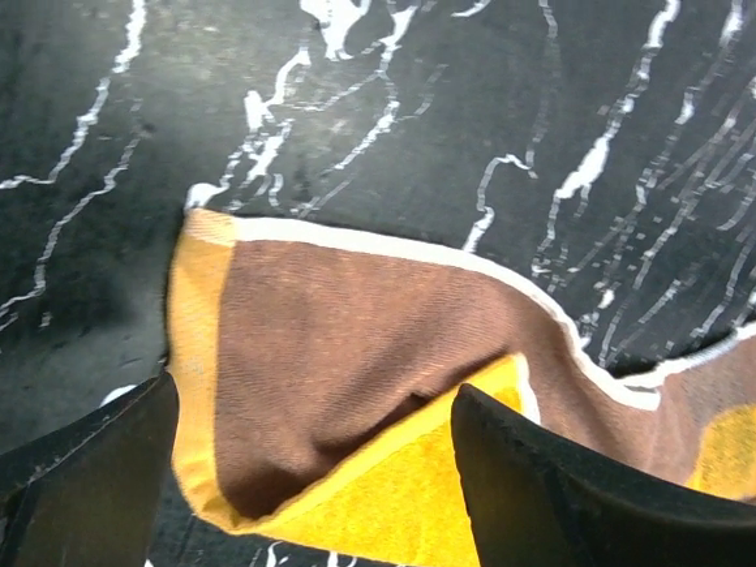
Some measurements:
fingertips—the towel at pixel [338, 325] distance? Measure in cm.
roughly 4.9 centimeters
